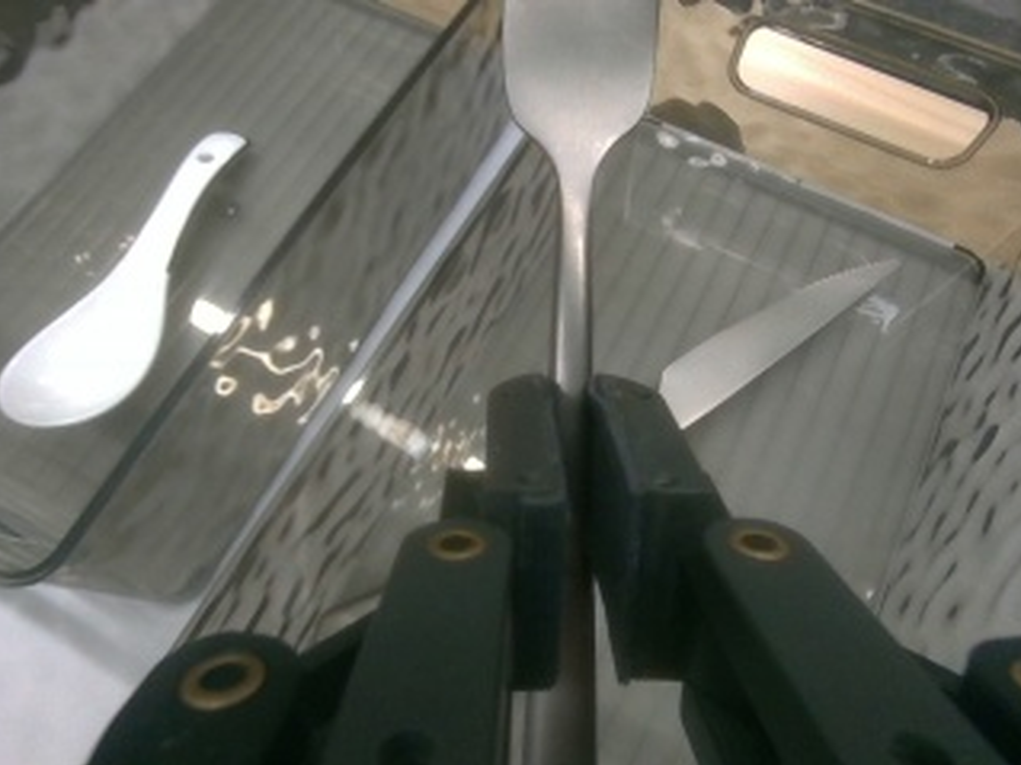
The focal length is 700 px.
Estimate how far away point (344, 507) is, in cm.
18.4
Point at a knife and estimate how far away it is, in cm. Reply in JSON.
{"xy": [772, 340], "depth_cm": 24.3}
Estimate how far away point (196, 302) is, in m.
0.253
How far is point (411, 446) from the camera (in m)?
0.220
